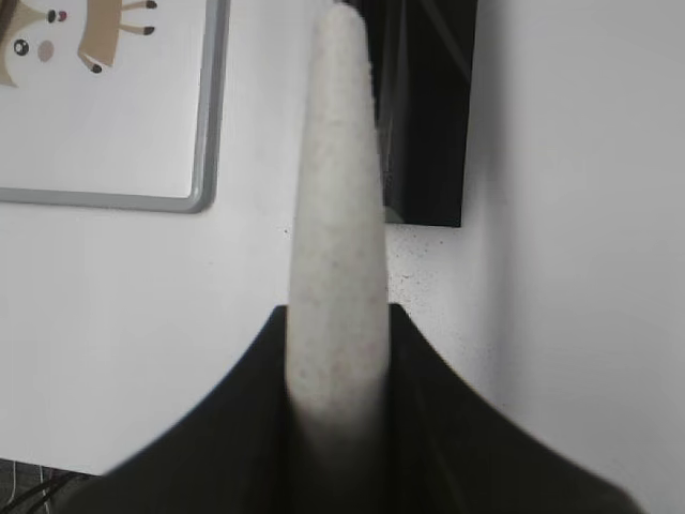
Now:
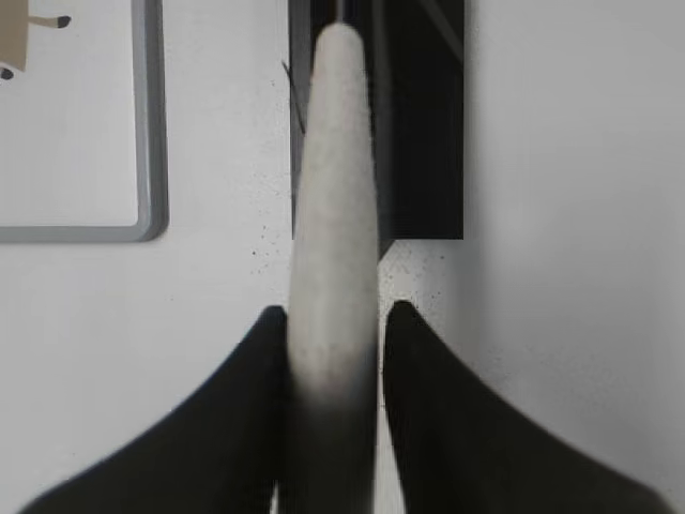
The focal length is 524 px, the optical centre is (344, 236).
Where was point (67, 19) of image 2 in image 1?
[152, 29]
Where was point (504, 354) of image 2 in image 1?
[491, 330]
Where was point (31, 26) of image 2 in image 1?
[121, 32]
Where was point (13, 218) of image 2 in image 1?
[86, 186]
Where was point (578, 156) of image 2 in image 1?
[562, 166]
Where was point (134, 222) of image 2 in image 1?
[186, 195]
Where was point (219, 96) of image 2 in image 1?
[268, 98]
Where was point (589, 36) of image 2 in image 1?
[575, 69]
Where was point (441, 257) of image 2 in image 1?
[442, 243]
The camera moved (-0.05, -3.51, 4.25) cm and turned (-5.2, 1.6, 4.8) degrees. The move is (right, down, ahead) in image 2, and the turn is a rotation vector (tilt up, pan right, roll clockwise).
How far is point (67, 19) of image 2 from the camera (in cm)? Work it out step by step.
Match in image 1: (152, 29)
Lens distortion: small
Without the rotation = (152, 29) rotated by (5.2, -1.6, -4.8) degrees = (107, -12)
Parallax in x = 107 - 67 = 40 px
Pixels from centre = 107 - 344 = -237 px
Depth = (focal length * move right - pixels from centre * move ahead) / parallax = (524 * (-0.05) - (-237) * 4.25) / 40 = (-26.2 - (-1007.25)) / 40 = 981.05 / 40 = 24.5 cm
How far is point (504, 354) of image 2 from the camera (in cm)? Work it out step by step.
Match in image 1: (491, 330)
Lens distortion: small
Without the rotation = (491, 330) rotated by (5.2, -1.6, -4.8) degrees = (479, 269)
Parallax in y = 269 - 354 = -85 px
Pixels from centre = 269 - 236 = 33 px
Depth = (focal length * move down - pixels from centre * move ahead) / parallax = (524 * (-3.51) - 33 * 4.25) / (-85) = (-1839.24 - 140.25) / (-85) = -1979.49 / (-85) = 23.3 cm
